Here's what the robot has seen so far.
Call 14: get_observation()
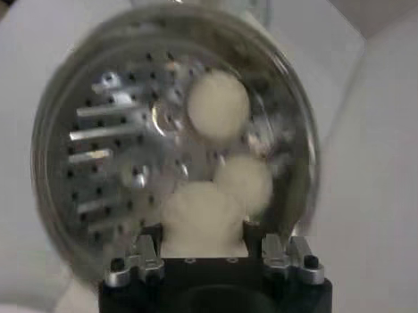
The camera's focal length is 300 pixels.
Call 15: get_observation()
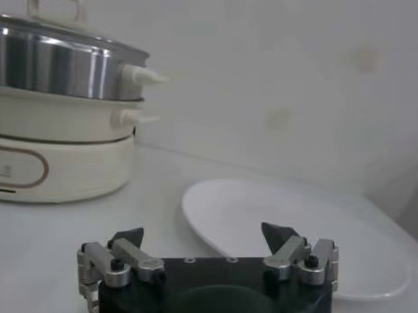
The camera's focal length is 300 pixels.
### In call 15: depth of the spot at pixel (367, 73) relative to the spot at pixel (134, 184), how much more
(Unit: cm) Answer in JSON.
{"answer_cm": 18.9}

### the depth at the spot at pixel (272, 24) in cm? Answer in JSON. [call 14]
{"answer_cm": 60.3}

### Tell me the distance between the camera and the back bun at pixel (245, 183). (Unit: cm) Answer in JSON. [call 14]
{"answer_cm": 33.5}

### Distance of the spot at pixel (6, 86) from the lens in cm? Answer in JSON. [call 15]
{"answer_cm": 31.9}

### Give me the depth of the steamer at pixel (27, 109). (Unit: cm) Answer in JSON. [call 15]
{"answer_cm": 33.5}

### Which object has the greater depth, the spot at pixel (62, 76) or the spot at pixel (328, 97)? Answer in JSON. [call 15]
{"answer": "spot at pixel (328, 97)"}

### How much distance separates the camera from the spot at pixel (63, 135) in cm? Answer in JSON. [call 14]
{"answer_cm": 28.7}

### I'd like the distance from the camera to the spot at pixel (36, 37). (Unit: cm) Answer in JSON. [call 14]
{"answer_cm": 41.6}

